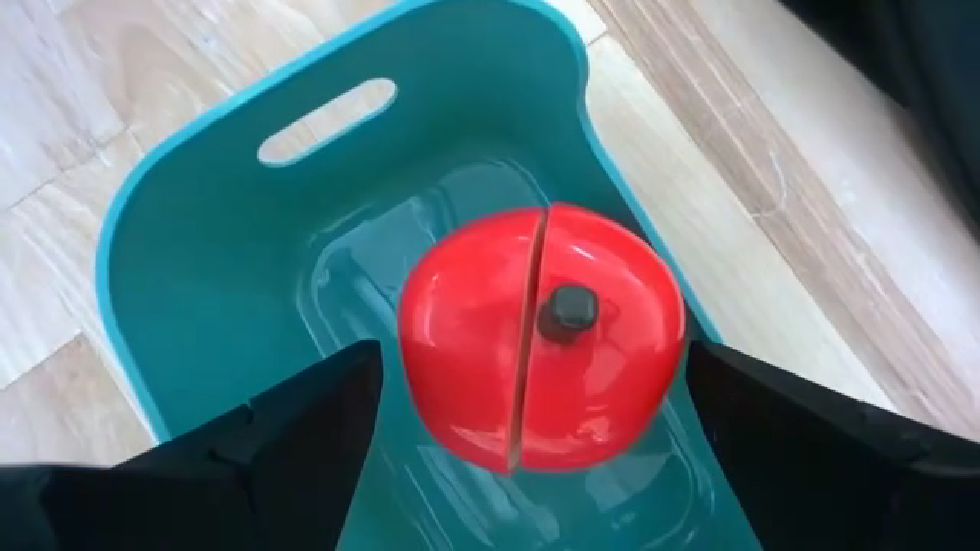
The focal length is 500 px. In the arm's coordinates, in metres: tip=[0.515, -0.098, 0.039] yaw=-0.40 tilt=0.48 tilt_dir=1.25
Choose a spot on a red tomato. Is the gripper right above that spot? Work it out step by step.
Red tomato: pixel (535, 360)
Where the gripper would land: (539, 366)
Error right in the image ≈ -0.002 m
Error up in the image ≈ 0.002 m
Image right, in the arm's axes = (cos(yaw), sin(yaw)) = (cos(-0.40), sin(-0.40)) = (0.921, -0.389)
Image up, in the arm's axes = (-sin(yaw), cos(yaw)) = (0.389, 0.921)
Move = error right · image right + error up · image up = -0.002 · (0.921, -0.389) + 0.002 · (0.389, 0.921) = (-0.001, 0.003) m
Target = tip + move = (0.515, -0.098) + (-0.001, 0.003) = (0.514, -0.095) m
Length of the move = √((-0.001)² + 0.003²) = 0.003 m
Lined up (within 0.02 m)? 0.003 < 0.02, so yes
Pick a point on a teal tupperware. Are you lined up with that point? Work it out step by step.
Teal tupperware: pixel (201, 262)
Where the gripper would land: (539, 366)
Error right in the image ≈ -0.076 m
Error up in the image ≈ 0.024 m
Image right, in the arm's axes = (cos(yaw), sin(yaw)) = (cos(-0.40), sin(-0.40)) = (0.921, -0.389)
Image up, in the arm's axes = (-sin(yaw), cos(yaw)) = (0.389, 0.921)
Move = error right · image right + error up · image up = -0.076 · (0.921, -0.389) + 0.024 · (0.389, 0.921) = (-0.061, 0.052) m
Target = tip + move = (0.515, -0.098) + (-0.061, 0.052) = (0.454, -0.046) m
Length of the move = √((-0.061)² + 0.052²) = 0.080 m
Lined up (within 0.02 m)? 0.080 ≥ 0.02, so no
